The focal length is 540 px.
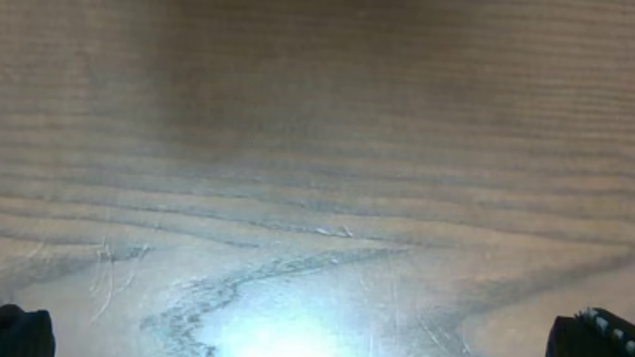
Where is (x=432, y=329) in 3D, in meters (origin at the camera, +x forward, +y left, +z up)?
(0.242, -0.051, -0.067)

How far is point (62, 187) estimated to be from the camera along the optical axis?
0.725 ft

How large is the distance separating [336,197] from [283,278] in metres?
0.04

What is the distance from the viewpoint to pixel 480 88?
0.759 feet

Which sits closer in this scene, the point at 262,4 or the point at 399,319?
the point at 262,4

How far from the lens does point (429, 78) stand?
229mm

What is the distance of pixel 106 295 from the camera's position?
22.8 cm

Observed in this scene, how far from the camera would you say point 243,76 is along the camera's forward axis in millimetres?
222

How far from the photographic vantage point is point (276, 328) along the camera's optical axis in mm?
236

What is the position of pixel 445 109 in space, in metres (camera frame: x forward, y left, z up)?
(0.231, -0.055, 0.030)

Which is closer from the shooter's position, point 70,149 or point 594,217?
point 70,149

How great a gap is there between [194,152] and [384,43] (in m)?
0.09

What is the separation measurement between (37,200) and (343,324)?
0.460 feet

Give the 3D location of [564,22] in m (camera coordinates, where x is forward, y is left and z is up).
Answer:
(0.231, -0.107, 0.068)

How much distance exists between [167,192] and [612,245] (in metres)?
0.20

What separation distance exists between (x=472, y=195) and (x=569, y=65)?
7.1 centimetres

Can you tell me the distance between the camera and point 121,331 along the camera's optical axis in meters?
0.23

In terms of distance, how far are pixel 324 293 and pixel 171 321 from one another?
6.7 centimetres

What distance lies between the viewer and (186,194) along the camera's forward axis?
0.23 m

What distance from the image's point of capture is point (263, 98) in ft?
0.73
